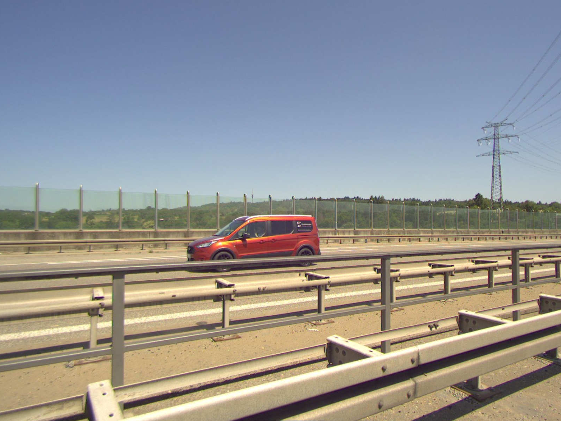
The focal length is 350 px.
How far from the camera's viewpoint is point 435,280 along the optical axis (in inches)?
326

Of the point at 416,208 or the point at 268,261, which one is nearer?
the point at 268,261

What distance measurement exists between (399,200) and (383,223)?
3.01 m

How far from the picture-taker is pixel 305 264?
12301 mm

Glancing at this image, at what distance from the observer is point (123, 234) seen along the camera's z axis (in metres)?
21.2

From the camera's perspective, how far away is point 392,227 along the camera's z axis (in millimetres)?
31524

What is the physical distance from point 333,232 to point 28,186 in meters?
16.8

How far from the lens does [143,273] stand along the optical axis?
10.3m

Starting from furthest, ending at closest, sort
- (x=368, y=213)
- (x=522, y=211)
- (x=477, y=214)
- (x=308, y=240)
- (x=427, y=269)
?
1. (x=522, y=211)
2. (x=477, y=214)
3. (x=368, y=213)
4. (x=308, y=240)
5. (x=427, y=269)

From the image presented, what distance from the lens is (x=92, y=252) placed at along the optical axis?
61.4ft

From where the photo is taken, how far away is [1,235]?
1854 centimetres

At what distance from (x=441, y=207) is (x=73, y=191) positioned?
32.1 metres

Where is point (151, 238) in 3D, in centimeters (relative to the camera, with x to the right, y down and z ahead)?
(-757, 158, 2079)

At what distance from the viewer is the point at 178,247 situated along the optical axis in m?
20.9

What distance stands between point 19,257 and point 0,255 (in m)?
1.71

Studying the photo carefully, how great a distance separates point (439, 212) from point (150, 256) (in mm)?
29636

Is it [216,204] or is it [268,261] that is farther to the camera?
[216,204]

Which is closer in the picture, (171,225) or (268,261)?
(268,261)

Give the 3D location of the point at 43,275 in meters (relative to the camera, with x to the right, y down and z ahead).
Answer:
(-6.76, 1.78, 10.24)

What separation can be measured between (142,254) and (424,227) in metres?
26.6

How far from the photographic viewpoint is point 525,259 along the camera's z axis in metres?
6.98

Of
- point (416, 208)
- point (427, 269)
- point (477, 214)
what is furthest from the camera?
point (477, 214)

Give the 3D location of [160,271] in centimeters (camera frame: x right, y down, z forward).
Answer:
(-365, 178, 1074)
